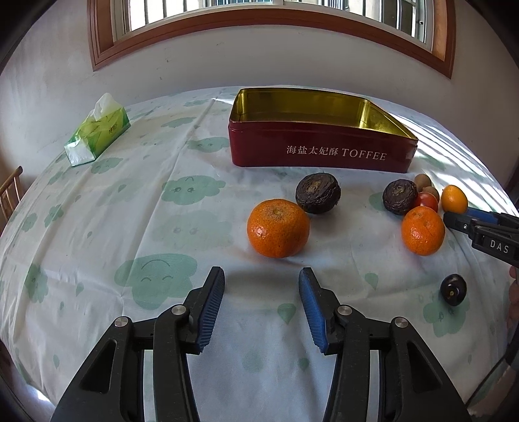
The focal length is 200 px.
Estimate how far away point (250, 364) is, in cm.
9.1
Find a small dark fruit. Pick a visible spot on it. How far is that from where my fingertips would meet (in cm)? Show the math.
Where the fingertips would meet: pixel (260, 271), depth ≈ 13.1 cm
Small dark fruit: pixel (318, 192), depth ≈ 14.7 cm
Forward = object depth − fingertip depth = 14.7 − 13.1 = 1.6 cm
Right of the fingertips ≈ 4.4 cm
Down from the fingertips ≈ -5.5 cm
Distance = √(forward² + right² + down²) = √(1.6² + 4.4² + (-5.5)²) = 7.2 cm
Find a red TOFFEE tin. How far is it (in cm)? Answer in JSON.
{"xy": [276, 126], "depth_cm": 17.6}
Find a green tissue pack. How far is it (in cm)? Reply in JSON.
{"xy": [107, 122], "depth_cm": 26.9}
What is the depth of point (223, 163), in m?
0.22
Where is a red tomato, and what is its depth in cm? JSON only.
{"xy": [426, 200], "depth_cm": 14.2}
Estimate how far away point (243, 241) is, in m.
0.15
